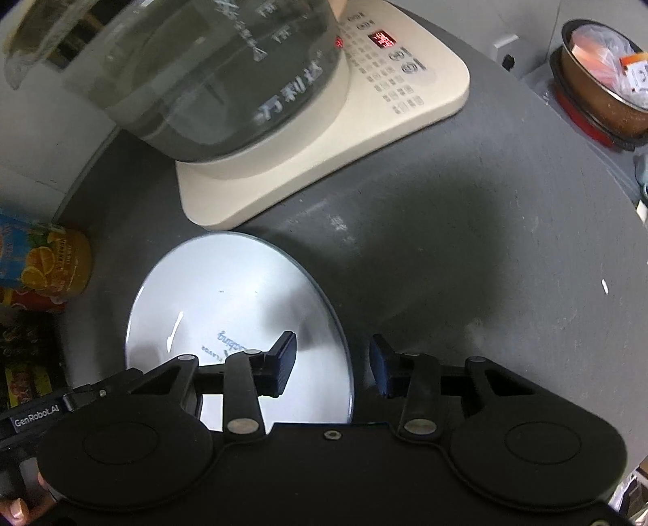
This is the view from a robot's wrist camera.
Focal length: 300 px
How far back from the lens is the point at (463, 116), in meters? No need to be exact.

0.15m

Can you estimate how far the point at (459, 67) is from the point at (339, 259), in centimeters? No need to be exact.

14cm

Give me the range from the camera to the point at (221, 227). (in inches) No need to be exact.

7in

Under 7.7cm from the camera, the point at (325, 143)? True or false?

false

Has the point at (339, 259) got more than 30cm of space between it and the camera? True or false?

false

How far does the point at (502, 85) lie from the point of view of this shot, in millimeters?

145mm

